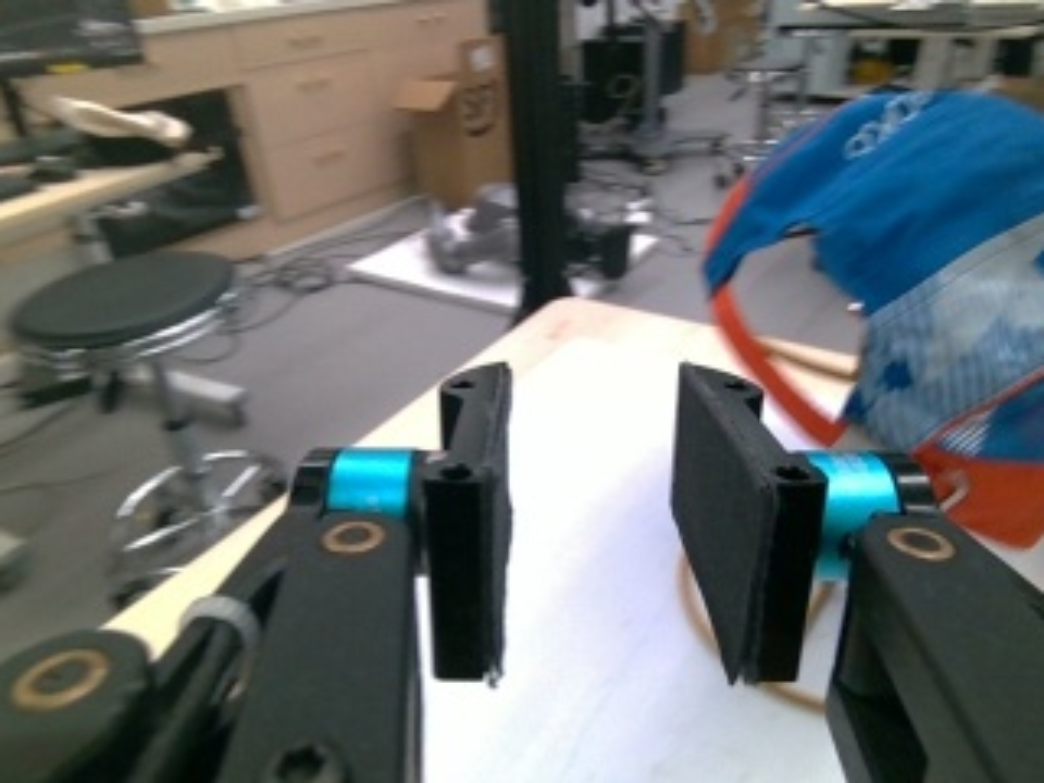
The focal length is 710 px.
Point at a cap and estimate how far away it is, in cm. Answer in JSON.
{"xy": [973, 223], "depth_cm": 22.7}
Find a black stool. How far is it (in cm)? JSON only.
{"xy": [115, 318], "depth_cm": 96.0}
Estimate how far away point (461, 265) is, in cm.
238.5
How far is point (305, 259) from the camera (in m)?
2.693
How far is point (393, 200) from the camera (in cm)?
317.8
